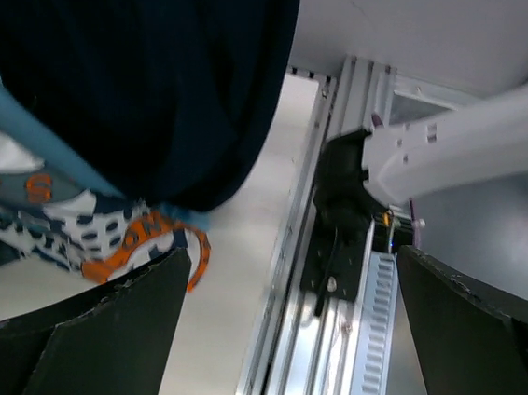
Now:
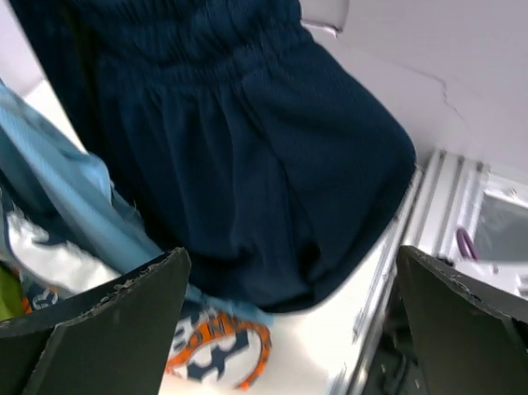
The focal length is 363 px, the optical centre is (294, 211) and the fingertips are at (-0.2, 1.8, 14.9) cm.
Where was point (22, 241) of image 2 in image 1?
out of view
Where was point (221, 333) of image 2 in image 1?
[157, 231]
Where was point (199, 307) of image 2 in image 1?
[130, 204]
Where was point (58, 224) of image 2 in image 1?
out of view
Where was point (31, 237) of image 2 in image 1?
out of view
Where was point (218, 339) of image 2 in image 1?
[155, 239]
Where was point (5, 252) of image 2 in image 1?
out of view
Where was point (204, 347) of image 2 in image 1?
[142, 249]
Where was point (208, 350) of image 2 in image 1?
[146, 251]
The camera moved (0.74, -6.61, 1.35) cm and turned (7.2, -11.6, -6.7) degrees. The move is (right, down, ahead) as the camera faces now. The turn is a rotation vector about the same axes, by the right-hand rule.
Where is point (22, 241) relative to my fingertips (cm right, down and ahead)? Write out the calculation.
Match in image 1: out of view, so can't triangulate
Depth by eye ≈ 20.6 cm
Right of the camera ≈ -15.7 cm
Down from the camera ≈ 1.8 cm
Offset = (right, down, depth) − fingertips = (-15.7, 1.8, 20.6) − (-0.2, 1.8, 14.9) = (-15.5, 0.0, 5.7) cm
Between the fingers? no
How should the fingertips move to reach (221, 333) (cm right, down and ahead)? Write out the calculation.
Match in image 1: (157, 231)
Lens distortion: small
With the camera's turn undone = (157, 231) rotated by (-7.2, 11.6, 6.7) degrees = (231, 264)
Shift in y = 264 − 333 = -69 px
Pixels from centre = 264 − 211 = 53 px
Depth = (focal length × move down − pixels from centre × move ahead) / shift = (363 × (-6.61) − 53 × 1.35) / (-69) = (-2399.43 − 71.55) / (-69) = -2470.98 / (-69) = 35.8 cm
Right of the camera = (x − centre x) × depth / focal length = (221 − 294) × 35.8 / 363 = -7.2 cm
Down from the camera = (y − centre y) × depth / focal length = (333 − 211) × 35.8 / 363 = 12.0 cm
Offset = (right, down, depth) − fingertips = (-7.2, 12.0, 35.8) − (-0.2, 1.8, 14.9) = (-7.0, 10.2, 20.9) cm
Between the fingers? no
